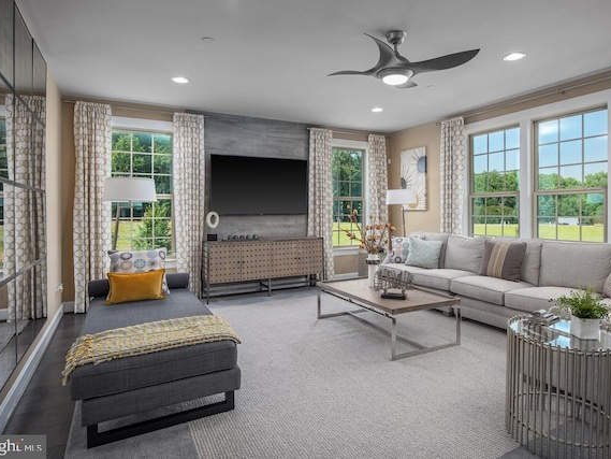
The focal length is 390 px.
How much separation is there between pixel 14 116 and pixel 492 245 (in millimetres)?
4714

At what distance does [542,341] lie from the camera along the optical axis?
2.02 metres

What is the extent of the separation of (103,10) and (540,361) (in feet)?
12.0

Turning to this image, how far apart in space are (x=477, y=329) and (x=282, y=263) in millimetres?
2923

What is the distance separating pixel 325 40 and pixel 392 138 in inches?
163

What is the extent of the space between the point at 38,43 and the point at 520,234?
565cm

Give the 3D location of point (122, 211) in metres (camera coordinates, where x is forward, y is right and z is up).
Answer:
(5.39, -2.50, 0.25)

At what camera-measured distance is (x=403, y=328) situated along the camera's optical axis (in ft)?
13.3

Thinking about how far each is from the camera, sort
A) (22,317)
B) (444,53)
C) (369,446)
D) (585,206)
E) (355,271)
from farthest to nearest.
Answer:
(355,271) > (585,206) > (444,53) > (22,317) > (369,446)

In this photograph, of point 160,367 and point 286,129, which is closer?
point 160,367

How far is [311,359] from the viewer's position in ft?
10.7

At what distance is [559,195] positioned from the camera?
15.3 feet

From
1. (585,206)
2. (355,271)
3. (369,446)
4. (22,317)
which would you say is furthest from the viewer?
(355,271)

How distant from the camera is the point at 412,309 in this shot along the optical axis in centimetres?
325

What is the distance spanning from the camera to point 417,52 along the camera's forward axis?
3.59 metres

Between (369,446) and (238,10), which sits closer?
(369,446)

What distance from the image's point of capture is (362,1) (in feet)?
9.00

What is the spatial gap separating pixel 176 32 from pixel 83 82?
1910mm

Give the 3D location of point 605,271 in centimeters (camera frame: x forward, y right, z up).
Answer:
(359, 283, -40)

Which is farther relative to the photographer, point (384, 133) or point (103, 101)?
point (384, 133)

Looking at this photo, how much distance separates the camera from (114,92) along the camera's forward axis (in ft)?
16.0

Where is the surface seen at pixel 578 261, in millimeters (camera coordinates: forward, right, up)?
(3805, 2727, -322)

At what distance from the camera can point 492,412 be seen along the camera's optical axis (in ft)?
7.78
